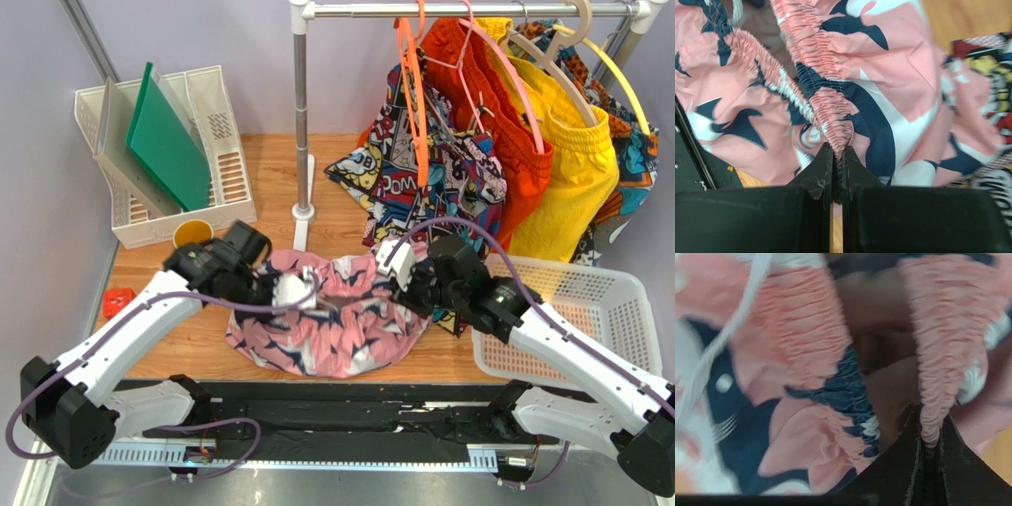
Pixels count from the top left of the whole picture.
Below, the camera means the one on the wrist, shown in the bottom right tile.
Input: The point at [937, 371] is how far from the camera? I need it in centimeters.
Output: 12.3 cm.
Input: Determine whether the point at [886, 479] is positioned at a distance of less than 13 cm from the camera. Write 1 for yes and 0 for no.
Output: 1
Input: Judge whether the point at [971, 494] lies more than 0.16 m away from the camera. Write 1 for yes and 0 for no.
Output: 0
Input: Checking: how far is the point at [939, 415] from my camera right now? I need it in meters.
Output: 0.120 m.
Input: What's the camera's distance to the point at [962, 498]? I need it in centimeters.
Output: 7.5 cm.
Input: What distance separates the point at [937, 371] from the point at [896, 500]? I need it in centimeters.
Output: 5.6 cm.
